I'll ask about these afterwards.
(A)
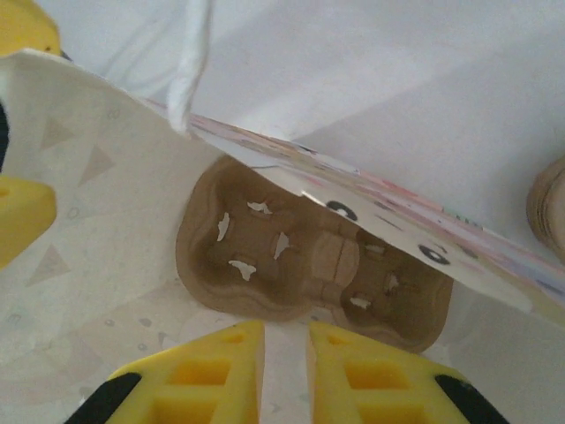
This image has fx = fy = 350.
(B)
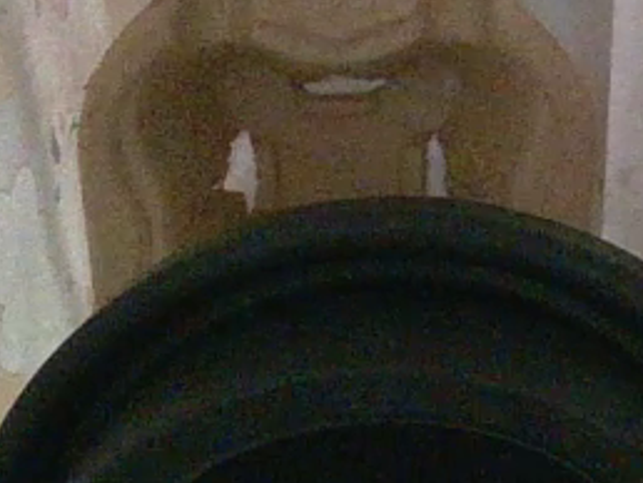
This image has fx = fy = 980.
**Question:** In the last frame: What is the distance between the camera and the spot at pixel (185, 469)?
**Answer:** 3.1 inches.

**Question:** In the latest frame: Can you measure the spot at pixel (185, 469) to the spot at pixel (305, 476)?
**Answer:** 0.4 inches.

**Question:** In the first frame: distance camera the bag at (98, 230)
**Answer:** 6.2 inches.

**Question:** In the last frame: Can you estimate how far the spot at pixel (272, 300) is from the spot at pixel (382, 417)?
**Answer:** 0.7 inches.

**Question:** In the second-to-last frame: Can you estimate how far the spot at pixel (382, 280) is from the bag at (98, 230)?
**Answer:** 9.1 inches.

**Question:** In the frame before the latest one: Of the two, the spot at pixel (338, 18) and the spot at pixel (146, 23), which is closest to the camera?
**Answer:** The spot at pixel (338, 18).

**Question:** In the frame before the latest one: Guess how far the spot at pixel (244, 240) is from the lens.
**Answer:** 10.8 inches.

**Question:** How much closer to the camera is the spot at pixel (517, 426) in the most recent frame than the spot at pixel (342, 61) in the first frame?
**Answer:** 9.3 inches.

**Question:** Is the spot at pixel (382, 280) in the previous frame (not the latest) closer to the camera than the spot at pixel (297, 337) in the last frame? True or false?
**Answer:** False.

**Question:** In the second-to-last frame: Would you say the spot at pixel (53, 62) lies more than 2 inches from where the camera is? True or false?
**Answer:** True.

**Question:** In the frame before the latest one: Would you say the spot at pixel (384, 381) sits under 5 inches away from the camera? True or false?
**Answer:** True.

